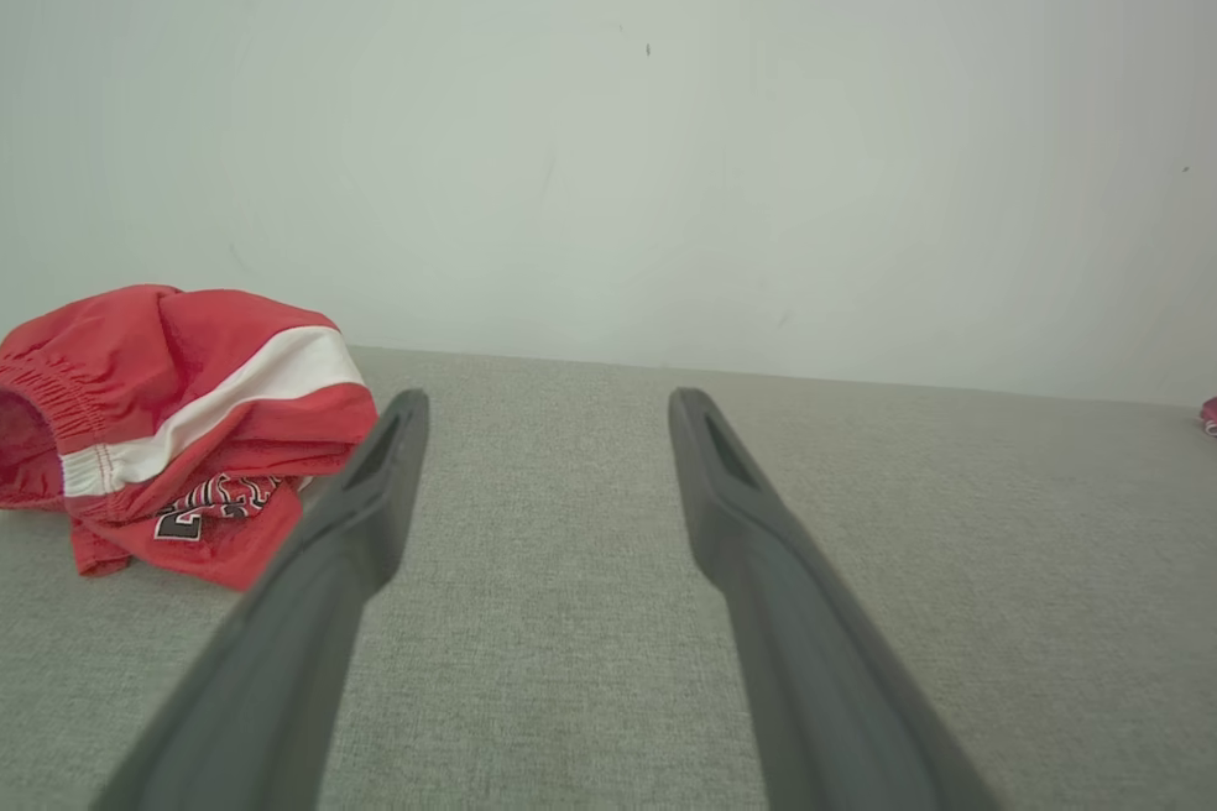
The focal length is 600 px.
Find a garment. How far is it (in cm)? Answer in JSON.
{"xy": [163, 401], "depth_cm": 25.6}
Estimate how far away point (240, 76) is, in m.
0.55
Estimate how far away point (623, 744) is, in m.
0.21
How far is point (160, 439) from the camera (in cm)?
25.4
